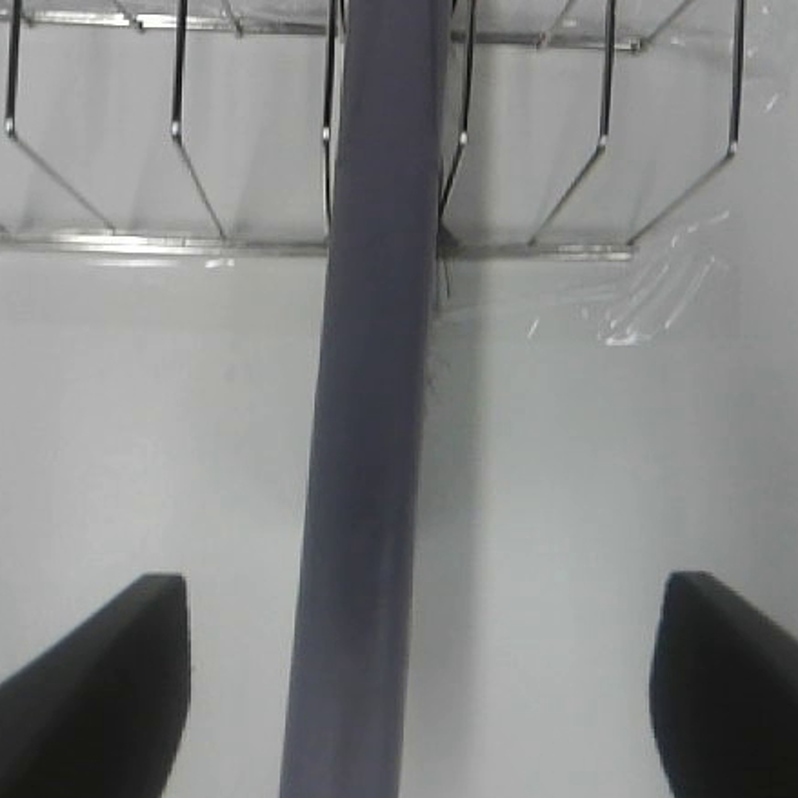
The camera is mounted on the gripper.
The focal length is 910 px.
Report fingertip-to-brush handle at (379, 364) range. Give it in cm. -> 12.8 centimeters.
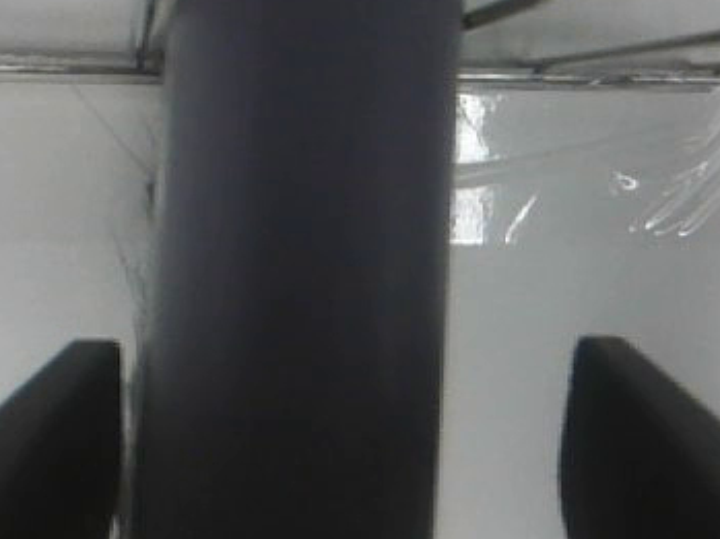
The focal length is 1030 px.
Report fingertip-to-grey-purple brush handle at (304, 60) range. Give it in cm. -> 4.6 centimeters.
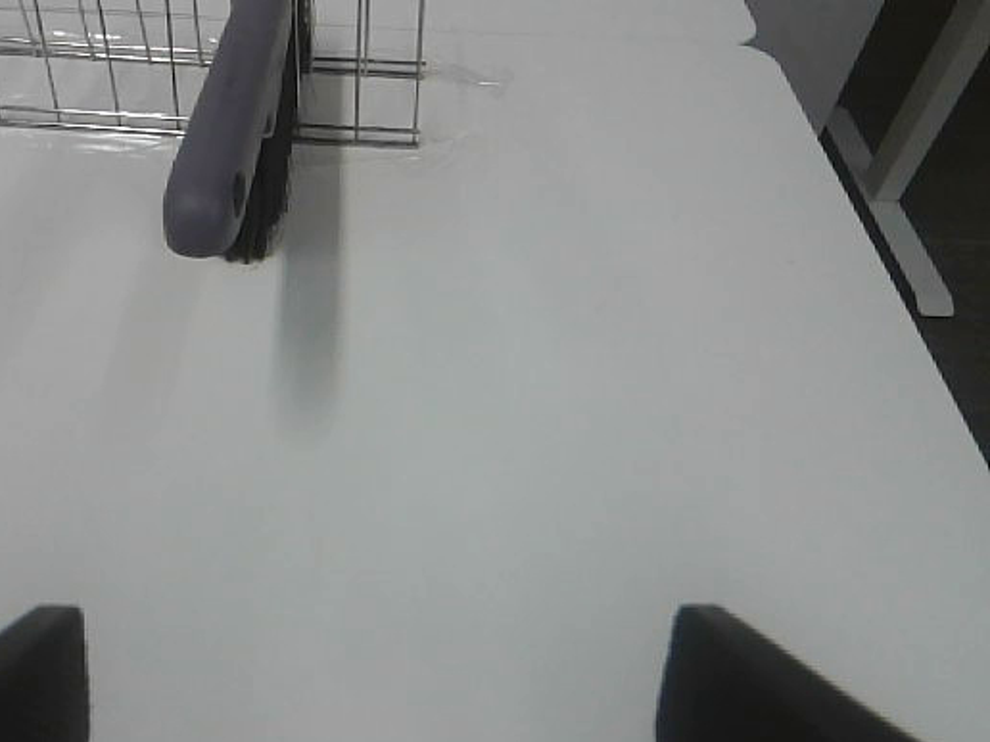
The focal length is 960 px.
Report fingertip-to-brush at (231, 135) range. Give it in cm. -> 28.0 centimeters.
